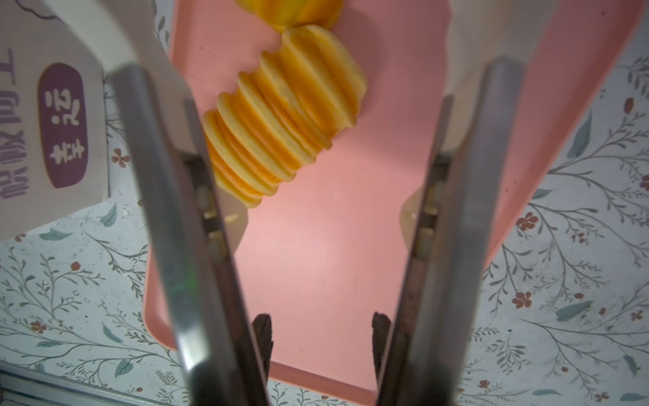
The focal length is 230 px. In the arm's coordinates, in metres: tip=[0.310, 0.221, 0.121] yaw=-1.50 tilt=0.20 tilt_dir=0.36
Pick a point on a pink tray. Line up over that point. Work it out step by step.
Pink tray: at (321, 255)
Going straight down, the gripper lands at: (326, 227)
Offset right in the image ≈ -0.005 m
Offset up in the image ≈ -0.026 m
Image right, in the arm's axes = (cos(yaw), sin(yaw)) = (cos(-1.50), sin(-1.50)) = (0.071, -0.997)
Image up, in the arm's axes = (-sin(yaw), cos(yaw)) = (0.997, 0.071)
Move = offset right × image right + offset up × image up = -0.005 × (0.071, -0.997) + (-0.026) × (0.997, 0.071) = (-0.026, 0.003) m
Target = tip + move = (0.310, 0.221) + (-0.026, 0.003) = (0.284, 0.224) m
Distance to move = √((-0.026)² + 0.003²) = 0.026 m
Already lined up (within 0.02 m)? 0.026 ≥ 0.02, so no
